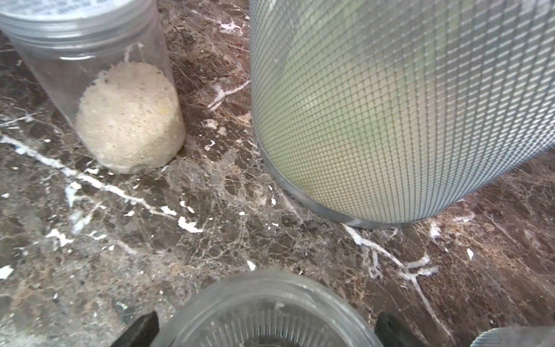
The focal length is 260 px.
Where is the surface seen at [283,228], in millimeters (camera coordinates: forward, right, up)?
(209, 4, -43)

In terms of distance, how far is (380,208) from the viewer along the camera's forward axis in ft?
0.625

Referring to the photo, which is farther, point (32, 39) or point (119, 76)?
point (119, 76)

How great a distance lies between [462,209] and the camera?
0.245 metres

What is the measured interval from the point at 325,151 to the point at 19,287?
222mm

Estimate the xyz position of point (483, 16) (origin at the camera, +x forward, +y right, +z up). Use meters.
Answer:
(0.088, 0.066, 0.047)

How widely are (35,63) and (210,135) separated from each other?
0.134m

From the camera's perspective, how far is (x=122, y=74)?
0.491 feet

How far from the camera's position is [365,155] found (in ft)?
0.497

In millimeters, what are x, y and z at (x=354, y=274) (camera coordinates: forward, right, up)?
(198, 59, -73)

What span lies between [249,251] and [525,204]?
0.267m

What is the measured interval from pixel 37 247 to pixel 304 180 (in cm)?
20.3

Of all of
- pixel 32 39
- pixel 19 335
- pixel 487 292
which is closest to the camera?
pixel 32 39

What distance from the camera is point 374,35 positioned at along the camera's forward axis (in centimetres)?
10.6

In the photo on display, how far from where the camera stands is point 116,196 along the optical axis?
0.202 metres

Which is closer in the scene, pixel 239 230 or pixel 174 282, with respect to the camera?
pixel 174 282

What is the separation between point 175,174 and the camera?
0.724 feet

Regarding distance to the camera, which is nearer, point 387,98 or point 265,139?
point 387,98

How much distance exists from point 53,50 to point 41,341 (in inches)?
6.35

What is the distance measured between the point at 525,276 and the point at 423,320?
104 millimetres

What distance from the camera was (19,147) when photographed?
21.2 cm

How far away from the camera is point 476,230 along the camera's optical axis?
23.5cm

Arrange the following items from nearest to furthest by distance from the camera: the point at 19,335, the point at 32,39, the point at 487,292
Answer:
the point at 32,39, the point at 19,335, the point at 487,292
